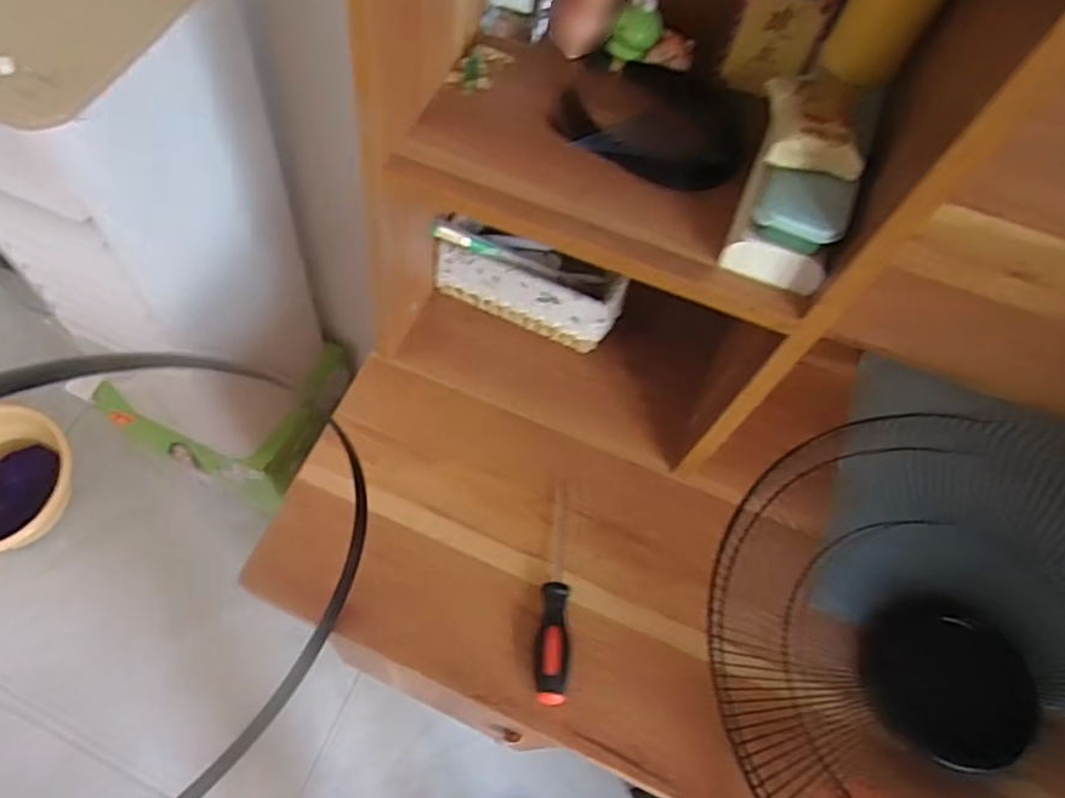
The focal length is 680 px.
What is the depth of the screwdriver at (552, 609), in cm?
59.5
